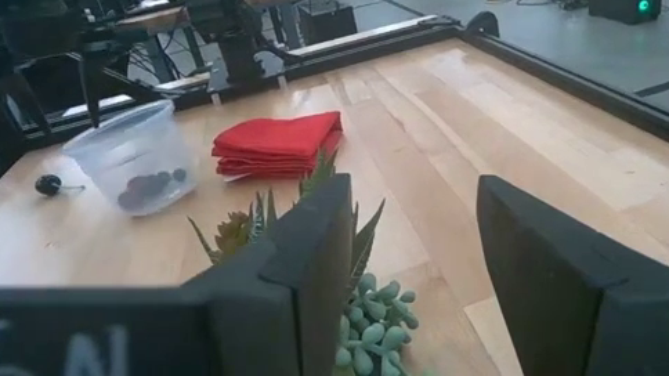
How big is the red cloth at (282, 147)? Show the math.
Real span: about 13.7 cm
Edges: (212, 154), (337, 142)
Span in the image = sqrt((337 - 212)^2 + (154 - 142)^2) = 126 px
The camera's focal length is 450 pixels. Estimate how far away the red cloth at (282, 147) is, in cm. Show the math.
Distance = focal length * real span / span in the image = 450 * 13.7 / 126 = 48.9 cm
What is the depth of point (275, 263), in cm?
6.3
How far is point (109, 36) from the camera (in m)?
0.455
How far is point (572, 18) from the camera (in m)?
3.609
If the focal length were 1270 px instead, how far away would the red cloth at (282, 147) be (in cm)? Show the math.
Distance = focal length * real span / span in the image = 1270 * 13.7 / 126 = 138.1 cm
